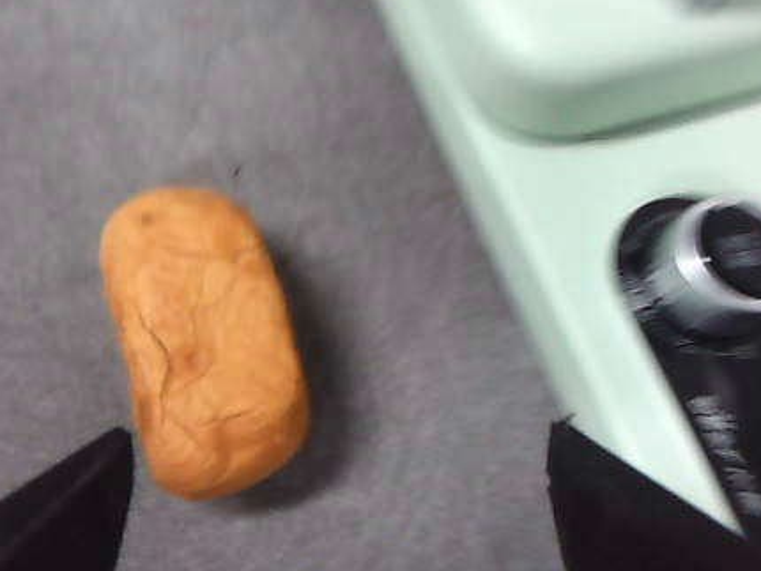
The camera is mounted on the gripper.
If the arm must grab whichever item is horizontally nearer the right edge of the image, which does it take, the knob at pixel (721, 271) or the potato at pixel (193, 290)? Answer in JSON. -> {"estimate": "the knob"}
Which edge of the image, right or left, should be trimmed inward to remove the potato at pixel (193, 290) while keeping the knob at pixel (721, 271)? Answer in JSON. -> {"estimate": "left"}
